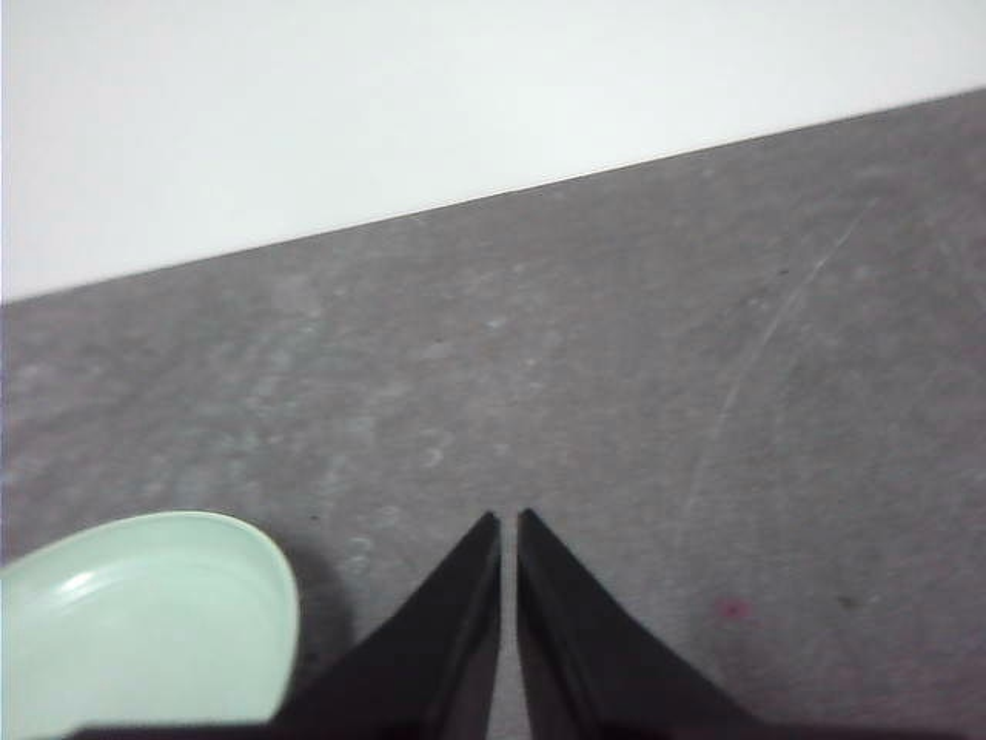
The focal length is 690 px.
The forward distance from the fingertips along the gripper's pointing direction to the green plate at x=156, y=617 is 14.2 centimeters.
The side of the gripper that the green plate is on is the left.
Measured in the wrist cam image, the green plate's vertical distance from the end effector's aim line is 14.1 centimeters down.
